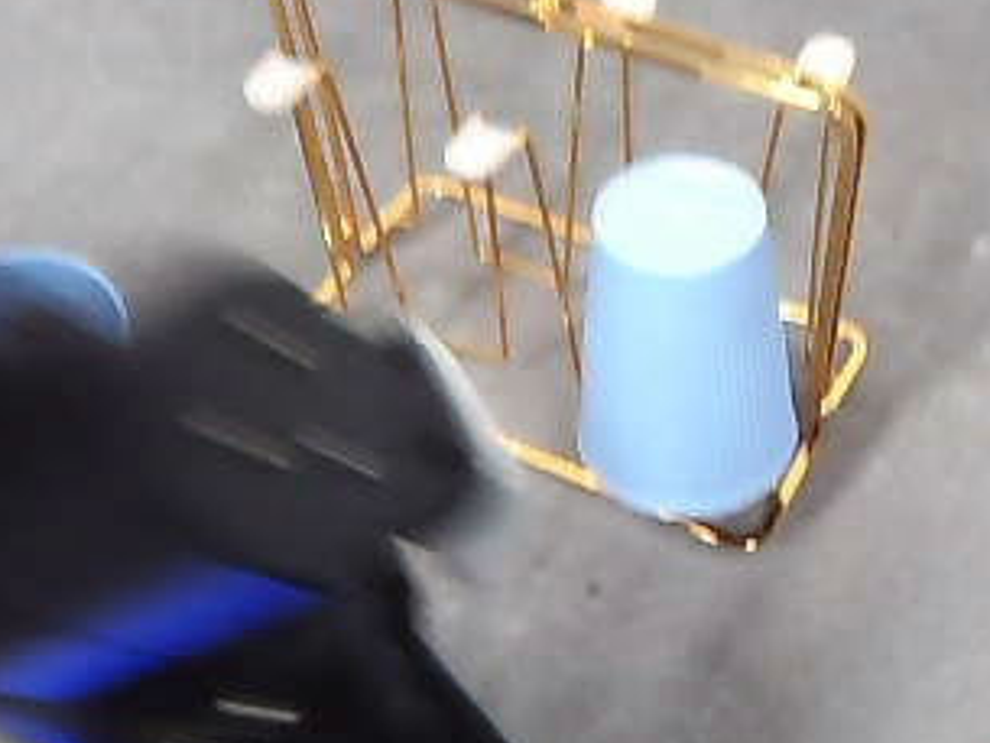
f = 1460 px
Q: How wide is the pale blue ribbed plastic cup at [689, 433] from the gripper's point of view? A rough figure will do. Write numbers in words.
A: Seventy millimetres.
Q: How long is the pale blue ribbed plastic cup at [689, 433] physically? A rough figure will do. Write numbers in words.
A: One hundred twenty-two millimetres.
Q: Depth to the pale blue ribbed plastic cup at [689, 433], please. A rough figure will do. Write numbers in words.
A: Four hundred ninety-six millimetres.
